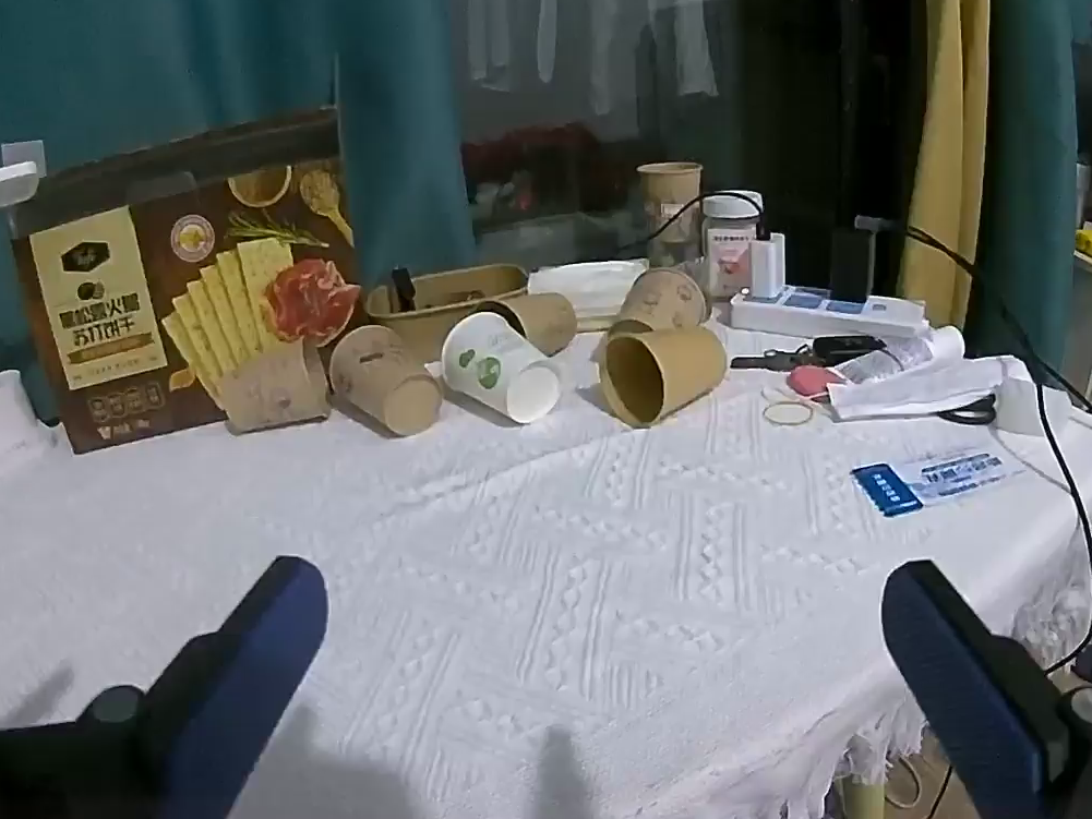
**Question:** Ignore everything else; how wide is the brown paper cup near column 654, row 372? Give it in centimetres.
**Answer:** 6.0 centimeters

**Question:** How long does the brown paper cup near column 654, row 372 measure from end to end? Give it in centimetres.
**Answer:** 10.0 centimeters

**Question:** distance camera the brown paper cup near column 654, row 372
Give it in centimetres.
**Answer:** 51.9 centimeters

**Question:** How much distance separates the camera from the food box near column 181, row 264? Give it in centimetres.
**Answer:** 49.8 centimeters

